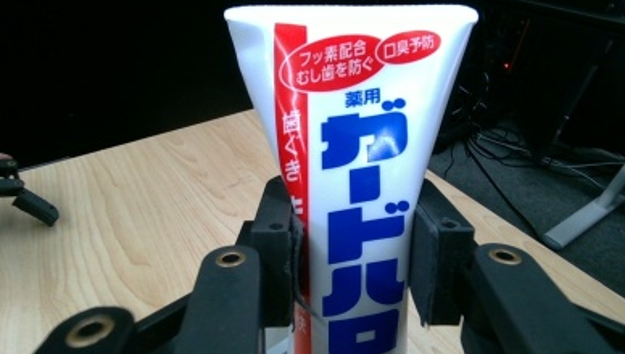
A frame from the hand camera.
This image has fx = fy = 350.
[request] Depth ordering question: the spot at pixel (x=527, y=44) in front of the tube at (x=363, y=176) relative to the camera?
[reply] no
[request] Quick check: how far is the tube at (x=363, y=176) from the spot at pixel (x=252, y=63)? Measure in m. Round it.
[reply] 0.03 m
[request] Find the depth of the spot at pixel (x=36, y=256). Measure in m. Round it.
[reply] 0.33 m
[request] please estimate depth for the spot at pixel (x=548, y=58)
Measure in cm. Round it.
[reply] 166 cm
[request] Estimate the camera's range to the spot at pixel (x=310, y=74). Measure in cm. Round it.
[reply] 7 cm
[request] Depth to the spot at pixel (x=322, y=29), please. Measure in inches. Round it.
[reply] 3 in
